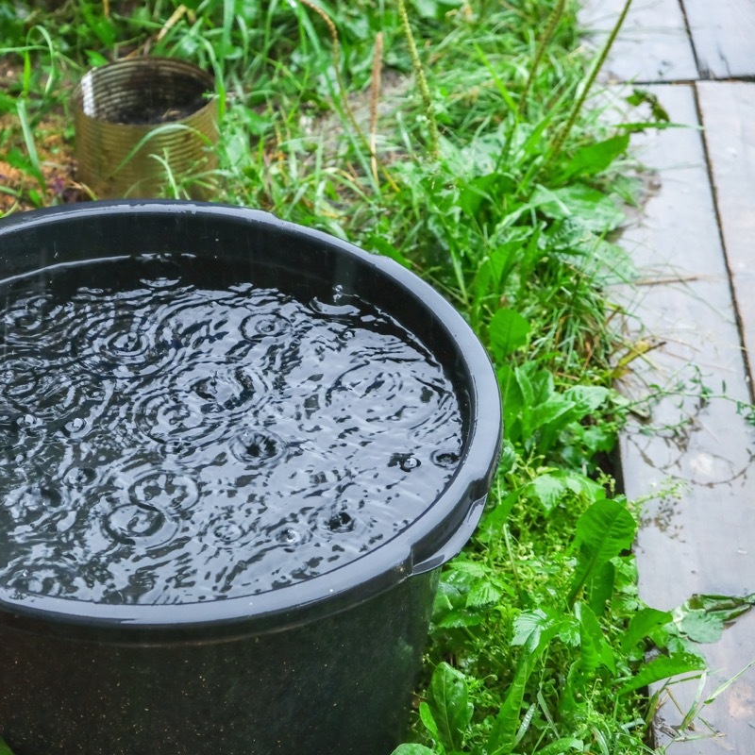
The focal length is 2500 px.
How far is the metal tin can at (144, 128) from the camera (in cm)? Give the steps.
Edges: (74, 126), (217, 127)
Actual size ≈ 18.0 cm
Apparent size = √((217 − 74)² + (127 − 126)²) = 143 px
Depth = focal length × actual size / apparent size = 2500 × 18.0 / 143 = 314.7 cm
